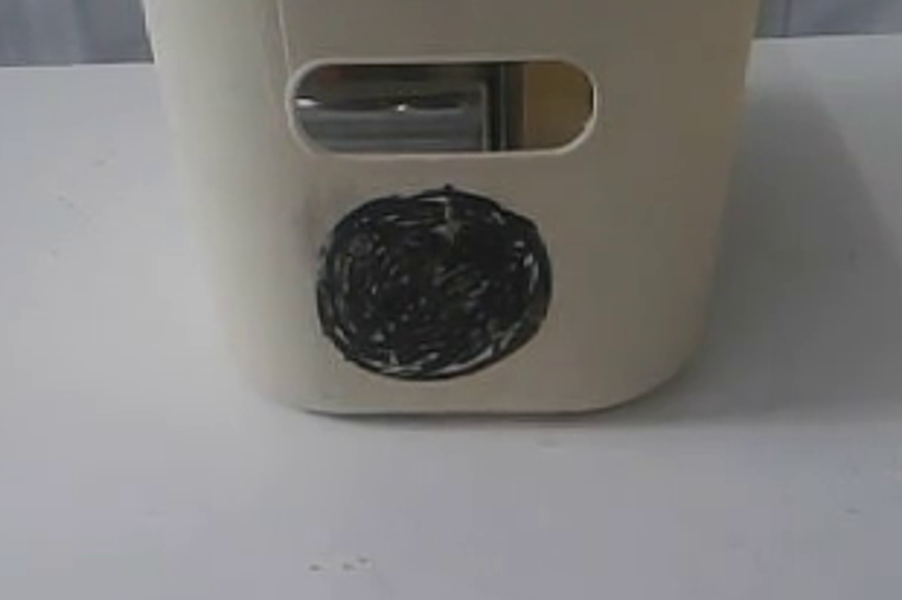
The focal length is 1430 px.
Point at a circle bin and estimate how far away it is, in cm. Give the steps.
Location: (487, 266)
Endpoints: (170, 122), (737, 122)
Apparent size = 737 - 170 = 567 px
Real size: about 15.7 cm
Distance from the camera = focal length * real size / apparent size = 1430 * 15.7 / 567 = 39.6 cm
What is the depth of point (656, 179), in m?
0.389
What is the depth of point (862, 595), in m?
0.370
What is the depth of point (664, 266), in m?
0.412
